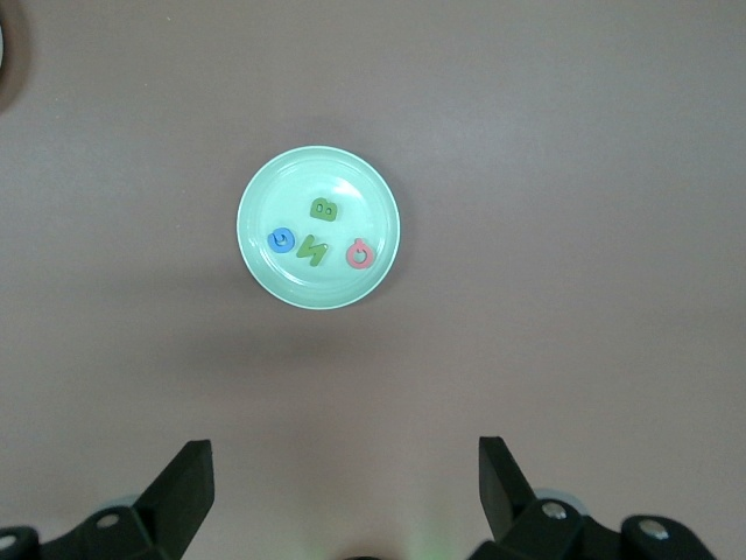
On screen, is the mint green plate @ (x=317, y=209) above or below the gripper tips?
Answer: In the frame, the mint green plate @ (x=317, y=209) is above the gripper tips.
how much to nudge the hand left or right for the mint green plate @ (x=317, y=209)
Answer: Should be 5.8 centimetres left.
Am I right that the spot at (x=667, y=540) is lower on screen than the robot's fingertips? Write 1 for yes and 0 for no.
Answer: 1.
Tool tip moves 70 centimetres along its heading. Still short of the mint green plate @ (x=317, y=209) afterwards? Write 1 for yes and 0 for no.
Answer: 0
